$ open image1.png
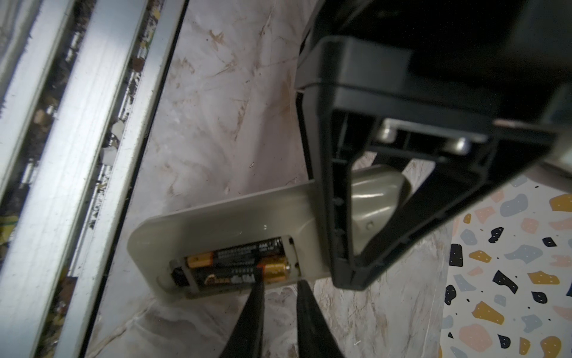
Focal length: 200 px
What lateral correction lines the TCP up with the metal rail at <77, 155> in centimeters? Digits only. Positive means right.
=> -11.8
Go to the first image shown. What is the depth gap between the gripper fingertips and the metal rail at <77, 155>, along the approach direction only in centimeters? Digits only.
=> 5.0
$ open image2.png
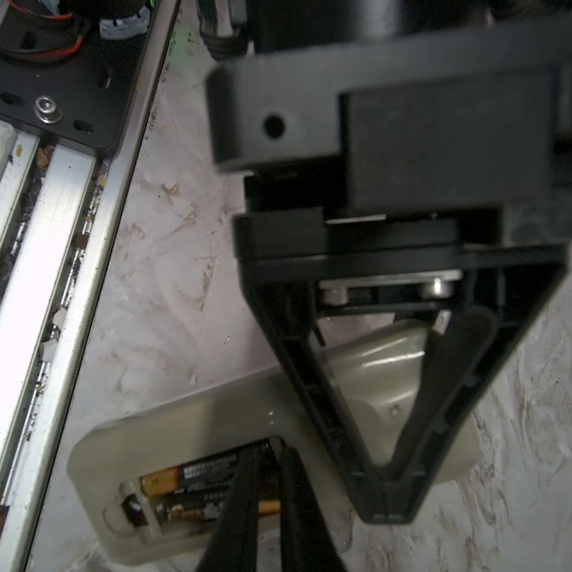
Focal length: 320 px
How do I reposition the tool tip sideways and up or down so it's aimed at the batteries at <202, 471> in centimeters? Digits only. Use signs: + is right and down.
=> (-2.0, 0.7)
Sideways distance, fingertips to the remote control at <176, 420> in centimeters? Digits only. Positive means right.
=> -2.8
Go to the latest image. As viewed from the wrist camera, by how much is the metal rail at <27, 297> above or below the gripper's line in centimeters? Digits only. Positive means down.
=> -0.2
